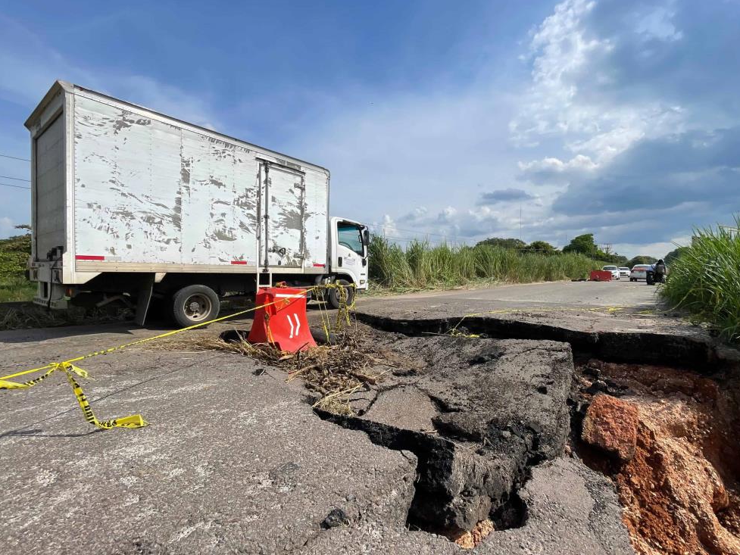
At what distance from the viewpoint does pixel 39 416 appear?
2554mm

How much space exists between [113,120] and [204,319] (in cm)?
307

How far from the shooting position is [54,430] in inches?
91.7

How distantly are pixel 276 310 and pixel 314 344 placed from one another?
0.59 m

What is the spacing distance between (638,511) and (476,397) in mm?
1096

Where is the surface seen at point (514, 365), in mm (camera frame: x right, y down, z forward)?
(1257, 764, 3424)

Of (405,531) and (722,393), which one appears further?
(722,393)

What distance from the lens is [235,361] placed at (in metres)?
3.86

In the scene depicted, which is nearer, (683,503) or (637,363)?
(683,503)

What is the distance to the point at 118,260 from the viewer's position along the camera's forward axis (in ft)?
18.6

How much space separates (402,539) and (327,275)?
7.39 metres

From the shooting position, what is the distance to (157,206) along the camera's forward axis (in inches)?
236

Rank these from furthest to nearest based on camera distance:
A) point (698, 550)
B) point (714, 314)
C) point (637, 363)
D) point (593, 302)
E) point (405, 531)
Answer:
point (593, 302) → point (714, 314) → point (637, 363) → point (698, 550) → point (405, 531)

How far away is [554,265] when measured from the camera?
88.6 feet

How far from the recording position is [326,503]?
63.4 inches

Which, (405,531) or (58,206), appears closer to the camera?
(405,531)

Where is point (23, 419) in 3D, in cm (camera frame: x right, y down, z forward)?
(-208, 86, 250)

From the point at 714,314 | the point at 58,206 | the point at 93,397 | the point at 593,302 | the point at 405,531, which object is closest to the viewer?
the point at 405,531

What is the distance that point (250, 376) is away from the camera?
338 centimetres

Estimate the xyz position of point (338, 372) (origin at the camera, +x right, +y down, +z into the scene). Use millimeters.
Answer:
(-264, 825, 3493)

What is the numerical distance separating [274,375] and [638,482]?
269 centimetres

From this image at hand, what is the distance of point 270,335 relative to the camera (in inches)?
166

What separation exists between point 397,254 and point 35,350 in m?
12.2
